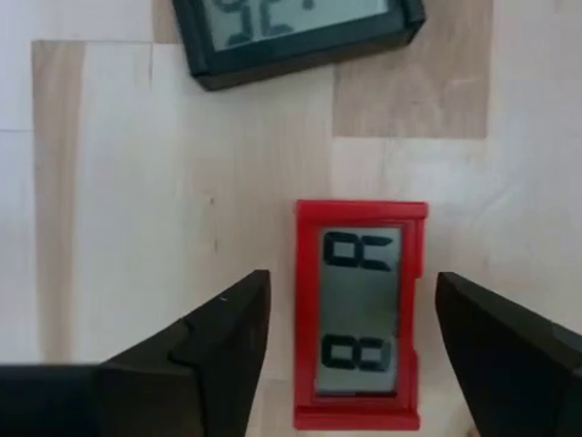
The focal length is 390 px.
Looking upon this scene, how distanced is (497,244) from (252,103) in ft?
0.276

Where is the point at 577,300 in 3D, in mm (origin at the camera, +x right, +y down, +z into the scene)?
(88, 25, 114)

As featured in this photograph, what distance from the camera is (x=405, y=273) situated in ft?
0.332

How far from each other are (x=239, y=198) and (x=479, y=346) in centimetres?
7.4

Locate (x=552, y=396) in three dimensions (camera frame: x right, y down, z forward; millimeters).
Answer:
(41, 28, 58)

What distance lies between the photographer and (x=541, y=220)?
11.3 cm

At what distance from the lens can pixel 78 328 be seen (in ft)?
0.403

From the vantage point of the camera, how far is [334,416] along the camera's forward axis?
10.1 centimetres

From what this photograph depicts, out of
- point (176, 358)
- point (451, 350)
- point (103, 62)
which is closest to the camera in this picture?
point (176, 358)

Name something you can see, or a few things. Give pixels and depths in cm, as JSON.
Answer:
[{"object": "black digital clock", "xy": [291, 29], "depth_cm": 10.2}, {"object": "small red digital clock", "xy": [361, 312], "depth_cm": 10.3}]

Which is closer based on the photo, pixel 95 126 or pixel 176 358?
pixel 176 358

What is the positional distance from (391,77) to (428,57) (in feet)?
0.041

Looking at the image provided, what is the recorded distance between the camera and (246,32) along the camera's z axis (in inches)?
4.03

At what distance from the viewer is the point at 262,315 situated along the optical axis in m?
0.095

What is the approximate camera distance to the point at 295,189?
0.117m

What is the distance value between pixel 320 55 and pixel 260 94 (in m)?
0.021

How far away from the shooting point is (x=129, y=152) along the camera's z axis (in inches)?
4.67

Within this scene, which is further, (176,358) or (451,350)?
(451,350)
